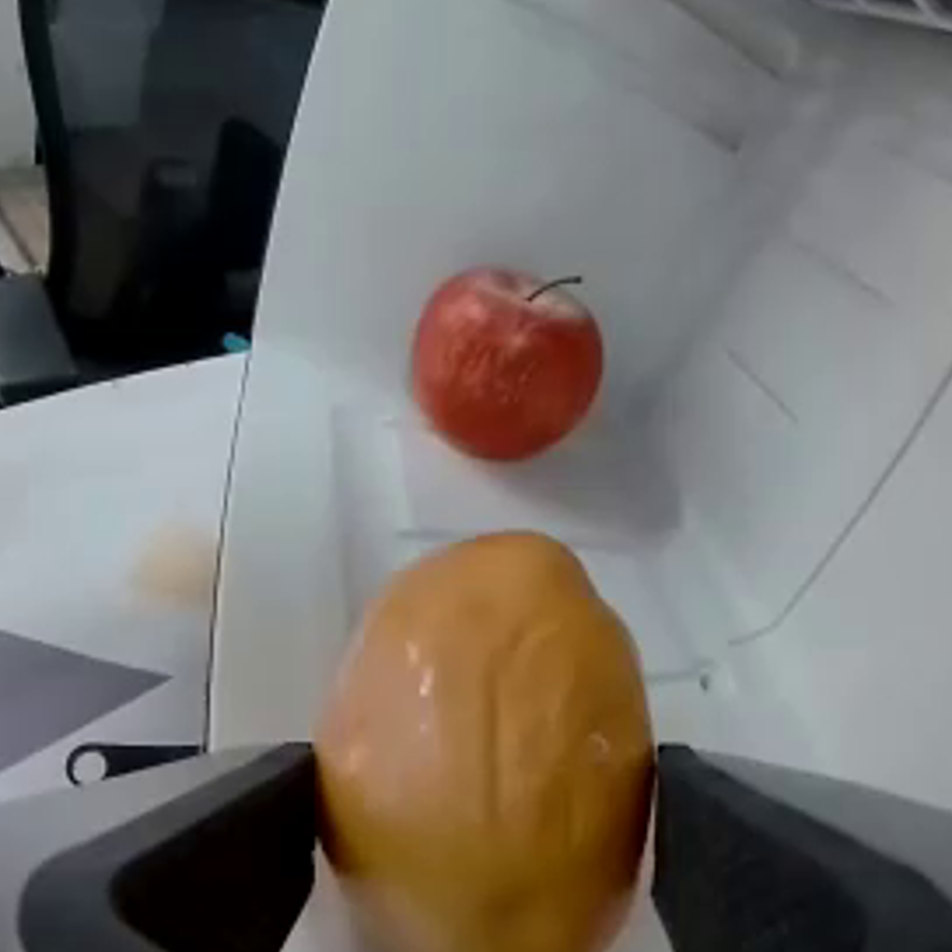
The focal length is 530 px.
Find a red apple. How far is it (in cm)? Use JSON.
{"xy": [512, 365], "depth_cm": 19.4}
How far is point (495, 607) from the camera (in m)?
0.091
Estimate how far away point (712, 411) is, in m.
0.242
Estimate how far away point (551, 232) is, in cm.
22.4
